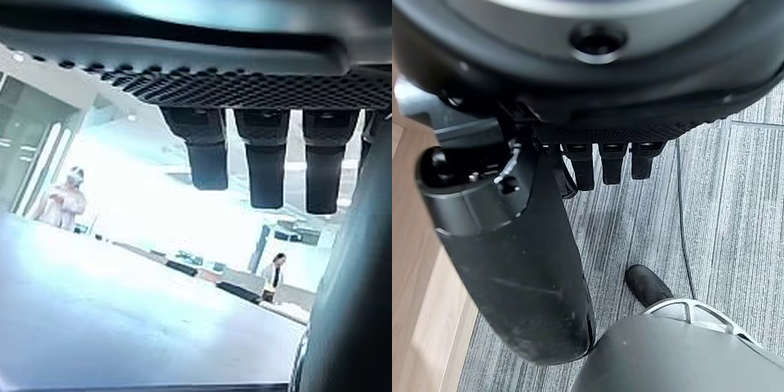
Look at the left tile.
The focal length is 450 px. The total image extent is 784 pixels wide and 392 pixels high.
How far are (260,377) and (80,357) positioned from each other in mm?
35

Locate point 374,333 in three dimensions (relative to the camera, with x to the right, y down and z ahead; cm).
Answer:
(2.5, 2.0, 6.2)

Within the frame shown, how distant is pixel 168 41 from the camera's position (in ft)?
0.21

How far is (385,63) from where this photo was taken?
6.0 centimetres

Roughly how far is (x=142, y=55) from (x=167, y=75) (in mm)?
12

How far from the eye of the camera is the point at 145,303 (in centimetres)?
14.3

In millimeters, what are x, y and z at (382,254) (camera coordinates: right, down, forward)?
(25, 8, 57)

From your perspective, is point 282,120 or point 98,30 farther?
point 282,120

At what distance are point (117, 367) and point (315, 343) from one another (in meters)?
0.03

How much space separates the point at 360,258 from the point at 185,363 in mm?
45

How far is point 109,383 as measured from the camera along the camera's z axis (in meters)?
0.07

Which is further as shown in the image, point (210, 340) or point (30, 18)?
point (210, 340)

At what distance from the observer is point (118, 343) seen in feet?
0.32

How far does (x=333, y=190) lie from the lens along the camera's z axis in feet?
0.52

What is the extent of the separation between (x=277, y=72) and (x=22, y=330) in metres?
0.07

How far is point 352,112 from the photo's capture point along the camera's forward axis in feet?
0.33

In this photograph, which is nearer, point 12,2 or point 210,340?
point 12,2

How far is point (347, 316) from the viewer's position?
0.07 meters

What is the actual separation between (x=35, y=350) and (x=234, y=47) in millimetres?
59

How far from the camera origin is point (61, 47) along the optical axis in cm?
6.8

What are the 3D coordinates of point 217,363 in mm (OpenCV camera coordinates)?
(5, 34, 96)
